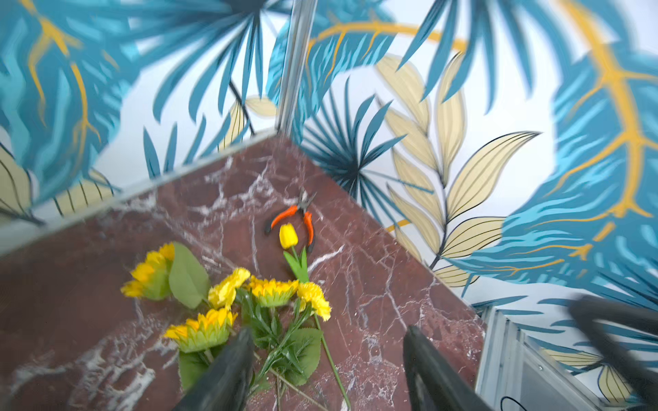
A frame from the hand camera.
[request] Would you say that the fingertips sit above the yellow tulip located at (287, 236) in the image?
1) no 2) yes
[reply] 1
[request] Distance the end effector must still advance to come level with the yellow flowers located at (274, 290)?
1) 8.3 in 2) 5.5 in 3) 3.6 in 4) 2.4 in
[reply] 1
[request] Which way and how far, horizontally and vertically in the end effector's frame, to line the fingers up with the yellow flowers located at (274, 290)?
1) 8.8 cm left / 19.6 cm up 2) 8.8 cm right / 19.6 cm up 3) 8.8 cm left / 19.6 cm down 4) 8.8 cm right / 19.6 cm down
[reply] 3
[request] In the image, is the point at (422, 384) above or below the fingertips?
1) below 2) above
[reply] 1
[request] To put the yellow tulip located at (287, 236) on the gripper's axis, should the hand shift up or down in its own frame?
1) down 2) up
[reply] 1
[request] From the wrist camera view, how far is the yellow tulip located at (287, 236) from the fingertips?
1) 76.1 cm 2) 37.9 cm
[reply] 2
